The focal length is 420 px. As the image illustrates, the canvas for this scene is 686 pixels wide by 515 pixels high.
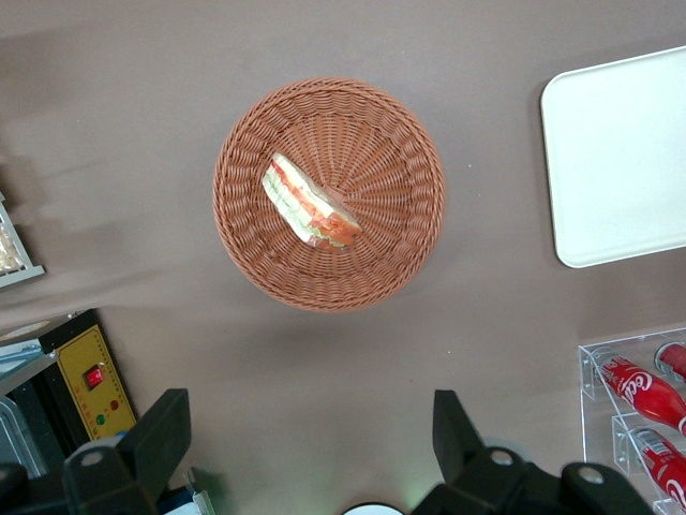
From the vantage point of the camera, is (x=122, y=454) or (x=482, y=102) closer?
(x=122, y=454)

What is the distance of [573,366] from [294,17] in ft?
2.096

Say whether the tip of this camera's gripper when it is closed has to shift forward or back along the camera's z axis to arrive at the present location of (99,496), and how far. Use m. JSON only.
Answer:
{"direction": "back", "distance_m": 0.076}

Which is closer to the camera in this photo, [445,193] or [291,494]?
[445,193]

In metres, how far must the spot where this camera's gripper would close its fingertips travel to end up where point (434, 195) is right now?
0.403

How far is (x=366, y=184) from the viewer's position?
1.839 ft

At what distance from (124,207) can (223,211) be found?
16.2 centimetres

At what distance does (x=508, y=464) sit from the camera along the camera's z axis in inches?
3.97

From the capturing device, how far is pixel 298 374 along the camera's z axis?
638mm

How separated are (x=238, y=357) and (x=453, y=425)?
0.555 meters

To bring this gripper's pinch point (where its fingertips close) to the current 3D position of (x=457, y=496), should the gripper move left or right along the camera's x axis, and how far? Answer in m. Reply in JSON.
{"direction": "right", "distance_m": 0.035}

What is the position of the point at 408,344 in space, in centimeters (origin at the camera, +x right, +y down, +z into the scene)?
(9.5, 12.3, 62.7)

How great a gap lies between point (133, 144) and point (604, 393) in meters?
0.787

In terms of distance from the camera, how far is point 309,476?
67.8cm

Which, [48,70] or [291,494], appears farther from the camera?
[291,494]

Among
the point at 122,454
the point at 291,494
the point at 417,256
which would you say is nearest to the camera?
the point at 122,454

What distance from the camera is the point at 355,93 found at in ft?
1.653

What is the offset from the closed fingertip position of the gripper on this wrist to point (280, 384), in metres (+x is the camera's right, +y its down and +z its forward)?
(-0.089, 0.135, 0.478)

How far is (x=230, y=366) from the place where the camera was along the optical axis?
24.97 inches

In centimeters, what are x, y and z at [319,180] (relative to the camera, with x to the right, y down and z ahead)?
(-3.5, -11.1, 56.1)

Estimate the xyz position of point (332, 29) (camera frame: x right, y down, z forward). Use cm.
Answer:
(-1.7, -30.0, 53.1)

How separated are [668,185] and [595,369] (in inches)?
11.26

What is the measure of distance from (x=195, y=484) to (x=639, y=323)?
0.740 m

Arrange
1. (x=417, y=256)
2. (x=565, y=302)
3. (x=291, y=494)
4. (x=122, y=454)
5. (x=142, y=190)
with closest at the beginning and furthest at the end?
(x=122, y=454) → (x=417, y=256) → (x=142, y=190) → (x=565, y=302) → (x=291, y=494)

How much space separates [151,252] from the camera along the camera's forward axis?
59.5 cm

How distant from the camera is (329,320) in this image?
61.8 centimetres

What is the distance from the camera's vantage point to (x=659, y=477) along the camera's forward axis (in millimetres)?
530
